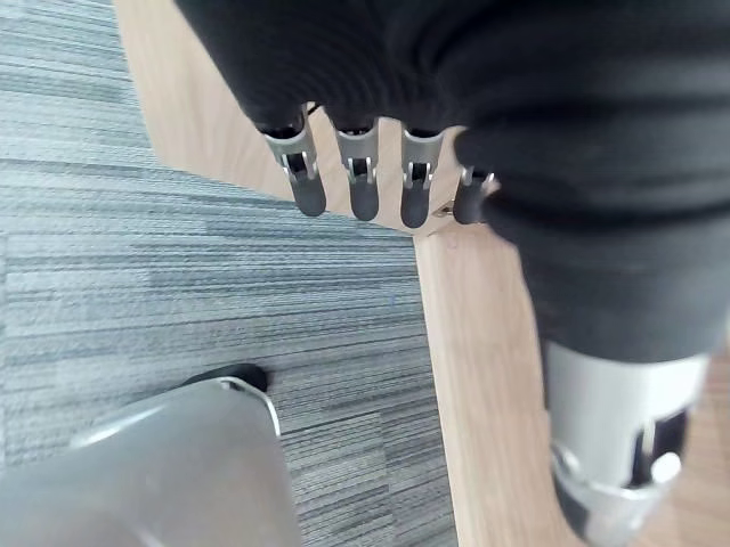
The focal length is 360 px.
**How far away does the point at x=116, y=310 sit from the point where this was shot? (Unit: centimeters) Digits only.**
45.2

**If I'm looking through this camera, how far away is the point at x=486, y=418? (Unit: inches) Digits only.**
21.5

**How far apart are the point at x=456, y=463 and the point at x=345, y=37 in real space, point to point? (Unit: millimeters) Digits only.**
625

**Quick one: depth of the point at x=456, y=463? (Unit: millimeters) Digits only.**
581

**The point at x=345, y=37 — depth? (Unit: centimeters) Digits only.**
6.3

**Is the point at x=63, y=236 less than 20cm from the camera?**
no

